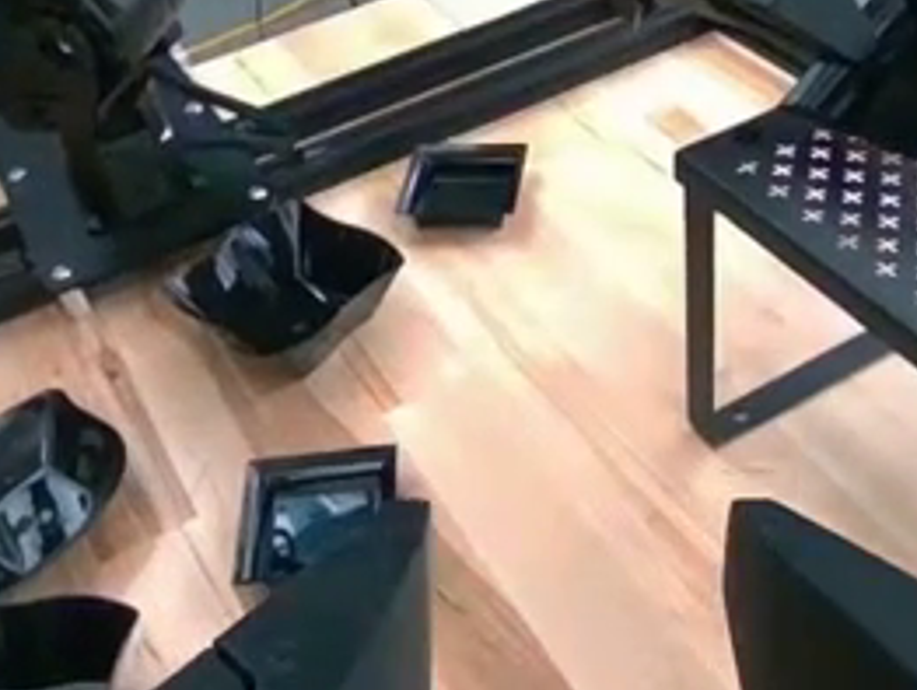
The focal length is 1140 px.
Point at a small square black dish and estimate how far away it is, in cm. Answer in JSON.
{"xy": [460, 187], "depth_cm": 60.5}
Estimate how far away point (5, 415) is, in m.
0.490
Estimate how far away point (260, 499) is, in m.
0.459
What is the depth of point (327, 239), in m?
0.551
